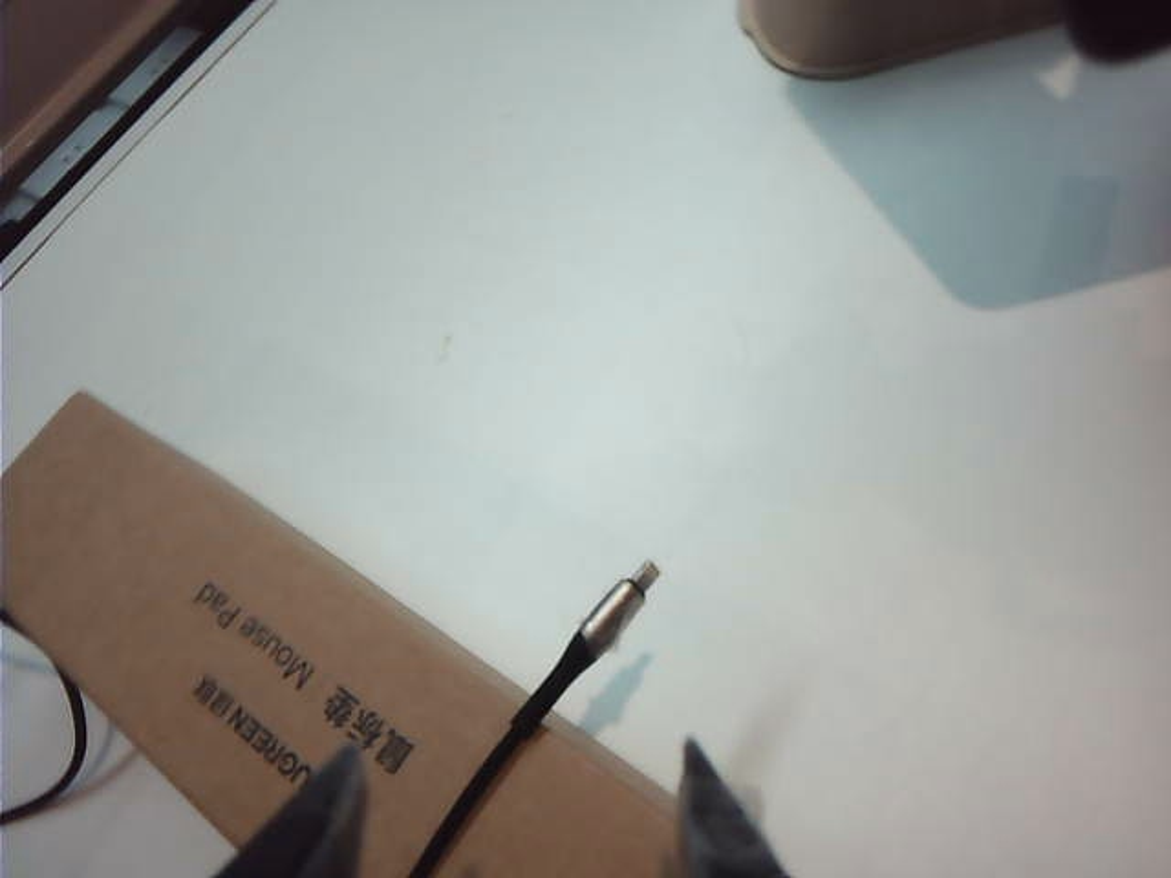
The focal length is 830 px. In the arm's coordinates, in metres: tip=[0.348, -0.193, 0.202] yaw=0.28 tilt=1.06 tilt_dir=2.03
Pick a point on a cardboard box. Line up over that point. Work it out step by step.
Cardboard box: pixel (277, 677)
Going straight down, the gripper lands at: (747, 871)
Gap right in the picture ≈ -0.112 m
Gap up in the picture ≈ 0.042 m
Picture right, in the arm's axes = (cos(yaw), sin(yaw)) = (cos(0.28), sin(0.28)) = (0.961, 0.276)
Picture up, in the arm's axes = (-sin(yaw), cos(yaw)) = (-0.276, 0.961)
Move = gap right × picture right + gap up × picture up = -0.112 × (0.961, 0.276) + 0.042 × (-0.276, 0.961) = (-0.119, 0.009) m
Target = tip + move = (0.348, -0.193) + (-0.119, 0.009) = (0.229, -0.184) m
Length of the move = √((-0.119)² + 0.009²) = 0.119 m
Lined up already (within 0.02 m)? 0.119 ≥ 0.02, so no
